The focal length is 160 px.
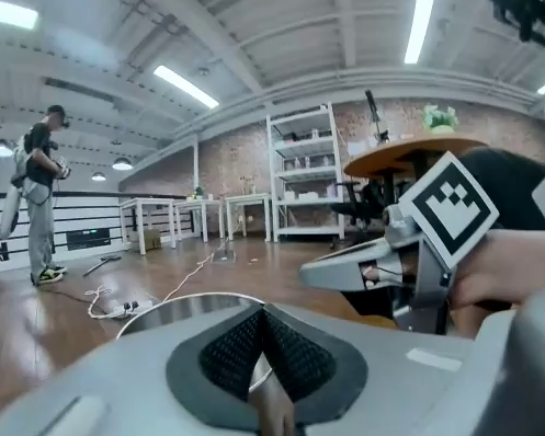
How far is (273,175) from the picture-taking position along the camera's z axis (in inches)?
96.93

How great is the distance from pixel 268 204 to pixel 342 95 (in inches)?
96.15

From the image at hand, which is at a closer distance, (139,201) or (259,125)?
(139,201)

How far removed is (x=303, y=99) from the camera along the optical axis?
2815mm

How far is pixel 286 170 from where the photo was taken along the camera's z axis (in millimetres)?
3010

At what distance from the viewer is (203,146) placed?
3.74 metres

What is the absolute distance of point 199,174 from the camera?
3821 mm

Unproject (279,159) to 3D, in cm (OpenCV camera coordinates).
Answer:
(12.9, -109.6, 300.2)

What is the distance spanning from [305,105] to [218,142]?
2063 mm

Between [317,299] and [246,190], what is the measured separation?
2864 mm

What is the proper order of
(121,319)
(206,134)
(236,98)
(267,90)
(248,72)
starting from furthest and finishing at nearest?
(206,134), (236,98), (267,90), (248,72), (121,319)

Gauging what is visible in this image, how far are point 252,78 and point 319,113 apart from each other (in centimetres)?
125.0

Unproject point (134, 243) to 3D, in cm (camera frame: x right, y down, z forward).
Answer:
(-218.4, 39.9, 211.1)

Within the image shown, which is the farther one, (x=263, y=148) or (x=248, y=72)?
(x=263, y=148)

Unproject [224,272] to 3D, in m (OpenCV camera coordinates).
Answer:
(-0.376, 0.426, 1.221)

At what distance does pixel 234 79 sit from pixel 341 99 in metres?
2.00

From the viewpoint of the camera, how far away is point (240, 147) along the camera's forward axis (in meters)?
3.36

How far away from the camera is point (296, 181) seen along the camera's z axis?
9.551ft

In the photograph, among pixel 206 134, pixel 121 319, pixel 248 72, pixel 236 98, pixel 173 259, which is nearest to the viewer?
pixel 121 319

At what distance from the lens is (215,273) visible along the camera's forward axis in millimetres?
1195

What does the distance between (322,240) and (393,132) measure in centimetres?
218.4

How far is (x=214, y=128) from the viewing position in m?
3.59

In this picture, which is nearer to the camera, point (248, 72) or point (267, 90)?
point (248, 72)
